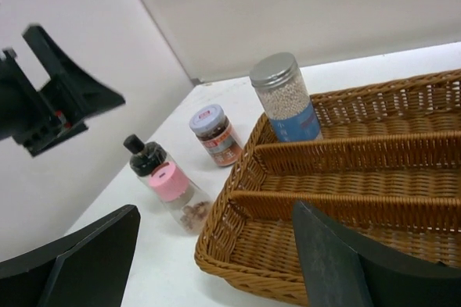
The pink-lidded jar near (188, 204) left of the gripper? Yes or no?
Yes.

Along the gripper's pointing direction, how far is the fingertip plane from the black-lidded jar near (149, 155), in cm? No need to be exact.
24 centimetres in the pointing direction.

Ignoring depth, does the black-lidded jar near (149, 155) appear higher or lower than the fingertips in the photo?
The black-lidded jar near (149, 155) is higher in the photo.

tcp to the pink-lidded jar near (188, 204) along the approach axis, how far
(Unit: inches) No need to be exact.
6 inches along the approach axis.

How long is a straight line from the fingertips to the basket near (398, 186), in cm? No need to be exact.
The gap is 28 centimetres.

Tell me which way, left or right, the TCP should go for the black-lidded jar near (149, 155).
Left, no doubt.

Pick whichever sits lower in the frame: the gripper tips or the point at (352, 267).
The point at (352, 267) is lower in the frame.

